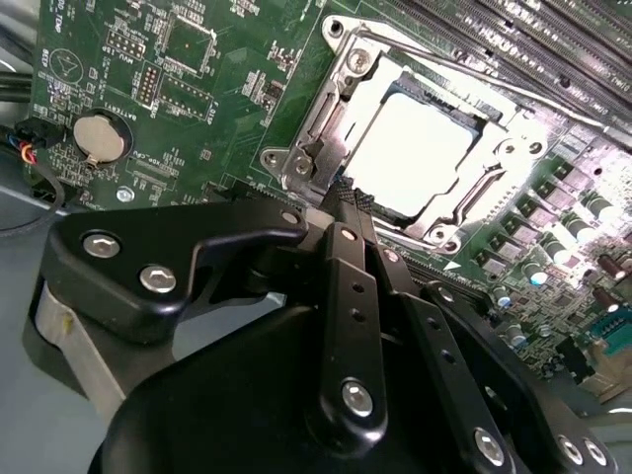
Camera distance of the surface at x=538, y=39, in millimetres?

136 millimetres.

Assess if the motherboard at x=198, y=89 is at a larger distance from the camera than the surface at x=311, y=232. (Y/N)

Y.

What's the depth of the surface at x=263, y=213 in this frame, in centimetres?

10.8 centimetres.

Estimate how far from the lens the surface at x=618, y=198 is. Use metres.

0.172 metres.

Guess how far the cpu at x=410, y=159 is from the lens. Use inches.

6.2 inches.

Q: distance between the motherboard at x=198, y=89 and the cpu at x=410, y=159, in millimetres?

87 millimetres.

